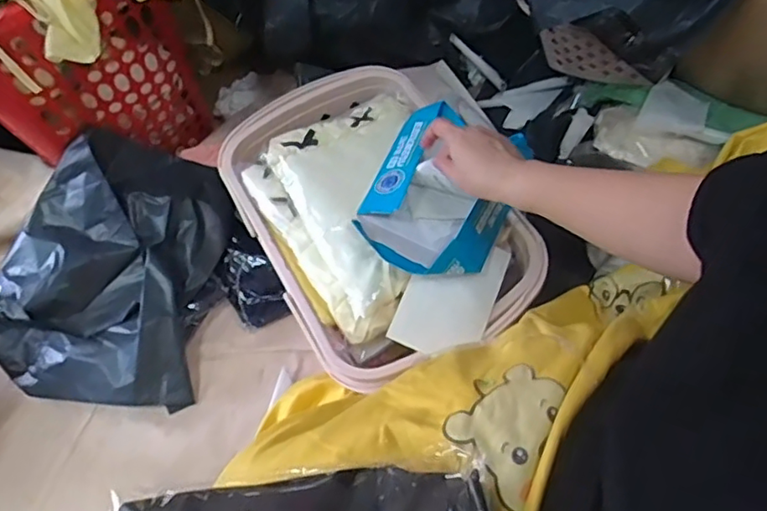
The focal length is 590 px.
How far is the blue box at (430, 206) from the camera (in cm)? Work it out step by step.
Endpoints: (460, 115), (384, 260)
Actual span ≈ 19.6 cm
Span in the image = √((460 - 384)² + (260 - 115)²) = 164 px
Distance = focal length × actual span / span in the image = 590 × 19.6 / 164 = 70.5 cm
